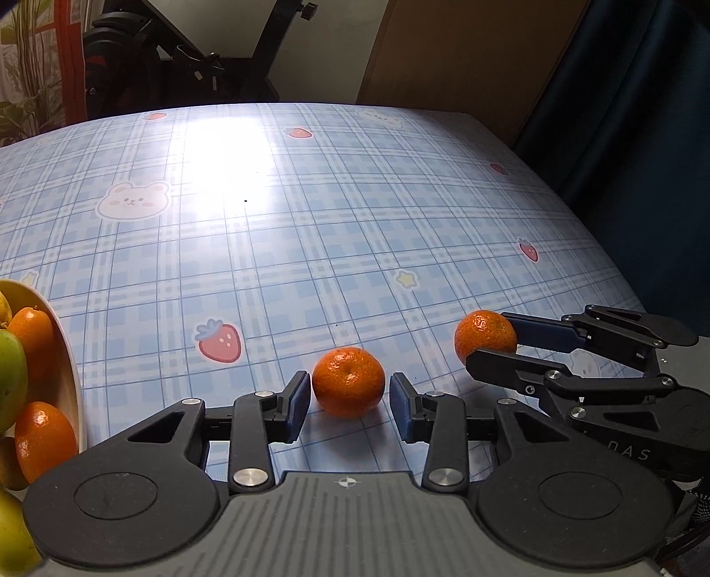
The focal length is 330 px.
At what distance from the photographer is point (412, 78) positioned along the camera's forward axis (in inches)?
18.77

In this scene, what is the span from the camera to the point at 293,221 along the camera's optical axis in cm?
24.2

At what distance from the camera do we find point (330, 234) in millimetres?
244

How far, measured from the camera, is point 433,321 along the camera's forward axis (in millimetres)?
221

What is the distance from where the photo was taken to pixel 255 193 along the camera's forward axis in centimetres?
25.1

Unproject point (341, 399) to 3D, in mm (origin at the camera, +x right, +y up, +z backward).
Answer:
(-4, -44, -144)

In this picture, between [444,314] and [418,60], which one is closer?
[444,314]

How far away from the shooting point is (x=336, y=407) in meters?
0.147

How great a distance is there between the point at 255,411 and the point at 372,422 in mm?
98

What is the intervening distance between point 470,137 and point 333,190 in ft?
0.976

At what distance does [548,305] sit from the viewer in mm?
264

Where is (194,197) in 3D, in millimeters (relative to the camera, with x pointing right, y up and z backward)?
(-122, 81, -233)

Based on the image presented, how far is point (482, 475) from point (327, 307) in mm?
139

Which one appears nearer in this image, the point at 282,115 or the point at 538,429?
the point at 538,429

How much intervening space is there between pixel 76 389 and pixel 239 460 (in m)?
0.112

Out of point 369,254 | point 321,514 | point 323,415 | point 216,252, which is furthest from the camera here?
point 369,254

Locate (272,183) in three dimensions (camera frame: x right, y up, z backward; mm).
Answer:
(-65, 99, -263)

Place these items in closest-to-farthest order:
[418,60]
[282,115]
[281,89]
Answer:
1. [282,115]
2. [418,60]
3. [281,89]

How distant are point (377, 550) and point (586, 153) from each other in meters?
0.635

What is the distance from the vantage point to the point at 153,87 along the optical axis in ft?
2.423

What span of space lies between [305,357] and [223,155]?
0.689 feet

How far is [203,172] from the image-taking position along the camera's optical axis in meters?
0.252

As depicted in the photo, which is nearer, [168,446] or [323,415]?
[168,446]
